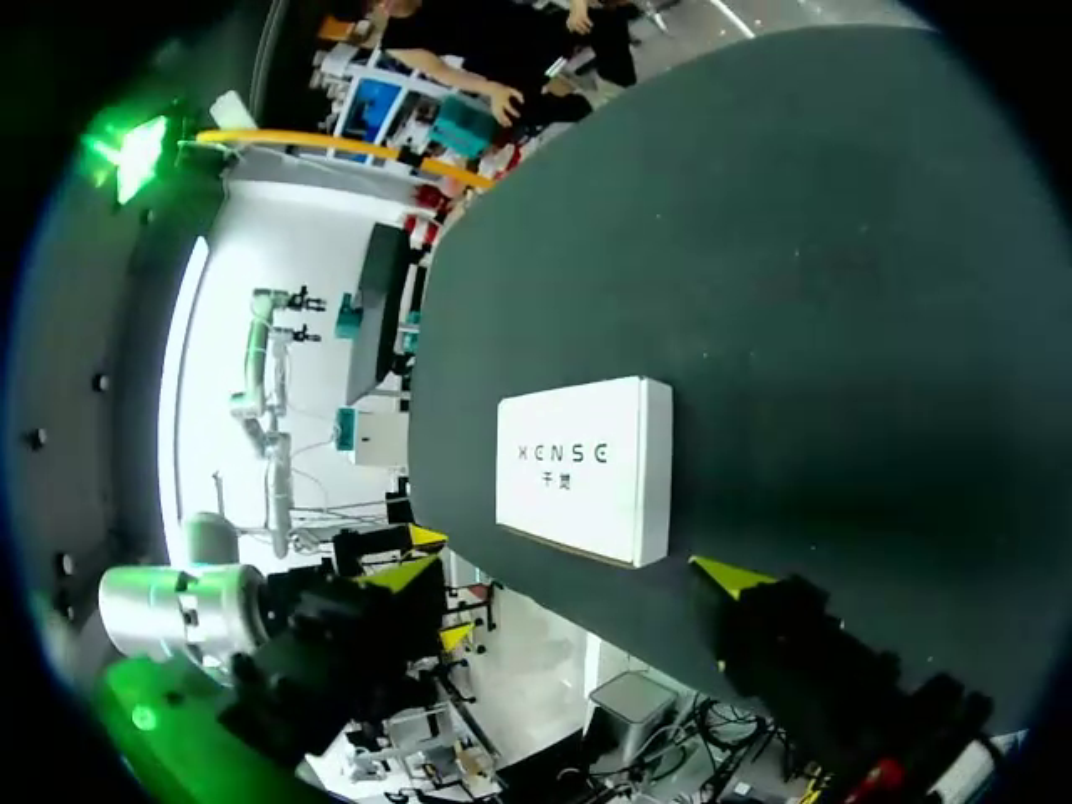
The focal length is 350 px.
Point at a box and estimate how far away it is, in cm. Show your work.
Pixel: (582, 459)
Endpoints: (583, 386), (583, 553)
Apparent size = 553 - 386 = 167 px
Real size ≈ 14.7 cm
Distance from the camera = focal length * real size / apparent size = 350 * 14.7 / 167 = 30.8 cm
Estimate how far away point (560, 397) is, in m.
0.331
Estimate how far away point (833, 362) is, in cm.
17.9
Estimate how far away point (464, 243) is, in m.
0.644
